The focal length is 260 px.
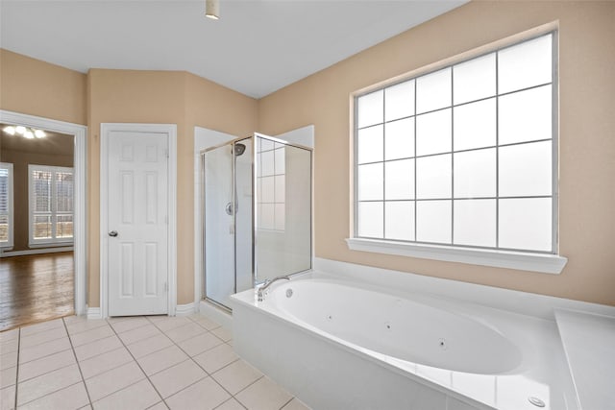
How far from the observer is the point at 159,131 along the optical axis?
271 centimetres

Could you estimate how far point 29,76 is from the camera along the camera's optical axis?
2457 millimetres

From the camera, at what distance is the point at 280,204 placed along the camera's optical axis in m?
2.65

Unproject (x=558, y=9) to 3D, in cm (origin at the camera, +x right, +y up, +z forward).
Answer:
(145, 113, 152)

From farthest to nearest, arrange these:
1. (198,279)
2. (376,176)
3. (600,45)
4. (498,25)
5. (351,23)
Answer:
(198,279) > (376,176) > (351,23) > (498,25) > (600,45)

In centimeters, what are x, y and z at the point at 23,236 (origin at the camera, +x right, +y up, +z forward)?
(-608, -68, 564)

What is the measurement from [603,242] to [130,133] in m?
3.73

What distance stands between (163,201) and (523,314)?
3.12 m

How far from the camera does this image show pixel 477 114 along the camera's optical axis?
6.15 ft

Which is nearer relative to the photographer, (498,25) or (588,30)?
(588,30)

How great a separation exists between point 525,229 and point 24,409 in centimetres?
313

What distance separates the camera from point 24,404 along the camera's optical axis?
4.92 feet

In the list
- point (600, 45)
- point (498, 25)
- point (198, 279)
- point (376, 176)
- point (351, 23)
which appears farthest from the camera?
point (198, 279)

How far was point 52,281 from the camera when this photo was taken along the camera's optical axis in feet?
12.4

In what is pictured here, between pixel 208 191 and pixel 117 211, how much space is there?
0.89 metres

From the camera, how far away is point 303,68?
270 centimetres

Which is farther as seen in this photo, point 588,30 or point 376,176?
point 376,176

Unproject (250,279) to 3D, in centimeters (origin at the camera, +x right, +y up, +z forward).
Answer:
(-52, -69, 241)

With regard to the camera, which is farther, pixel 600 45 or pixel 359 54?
pixel 359 54

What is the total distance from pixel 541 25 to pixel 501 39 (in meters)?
0.20

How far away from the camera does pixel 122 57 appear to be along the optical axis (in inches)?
98.1

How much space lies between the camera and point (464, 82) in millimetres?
1932

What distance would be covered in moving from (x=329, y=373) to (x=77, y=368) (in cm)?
179
